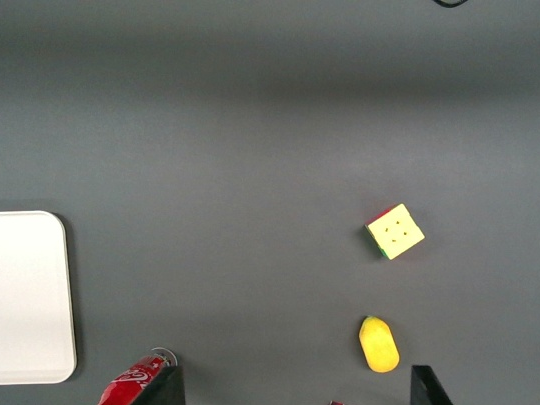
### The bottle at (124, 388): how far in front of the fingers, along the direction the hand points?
The bottle at (124, 388) lies ahead of the gripper tips, along the gripper axis, by 303 mm.

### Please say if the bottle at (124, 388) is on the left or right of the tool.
Compared with the jaws, the bottle at (124, 388) is off to the left.

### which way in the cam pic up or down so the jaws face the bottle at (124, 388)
To be aimed dead at the bottle at (124, 388), I should move in my camera view down.

